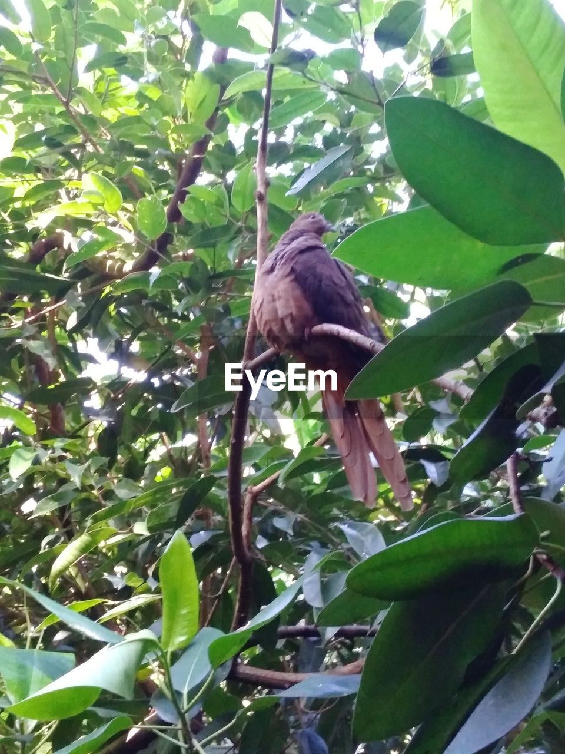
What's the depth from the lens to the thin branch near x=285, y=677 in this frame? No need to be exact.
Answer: around 79 cm
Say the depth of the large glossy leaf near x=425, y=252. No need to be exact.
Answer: around 65 cm
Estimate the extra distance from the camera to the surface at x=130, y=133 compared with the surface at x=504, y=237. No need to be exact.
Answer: around 56 cm
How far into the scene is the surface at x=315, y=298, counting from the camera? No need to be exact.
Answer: around 114 cm
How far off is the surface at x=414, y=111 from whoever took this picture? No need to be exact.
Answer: around 59 cm
